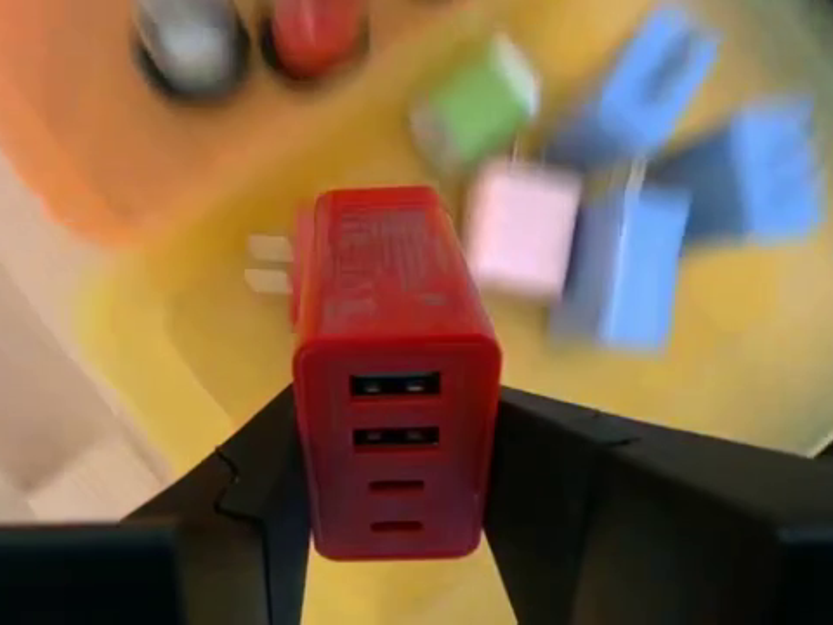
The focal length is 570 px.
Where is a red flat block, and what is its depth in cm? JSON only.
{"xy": [393, 330], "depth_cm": 7.3}
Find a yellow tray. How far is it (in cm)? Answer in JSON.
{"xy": [221, 363], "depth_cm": 23.1}
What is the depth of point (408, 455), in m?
0.081
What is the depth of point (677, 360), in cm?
25.2
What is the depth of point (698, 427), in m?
0.252
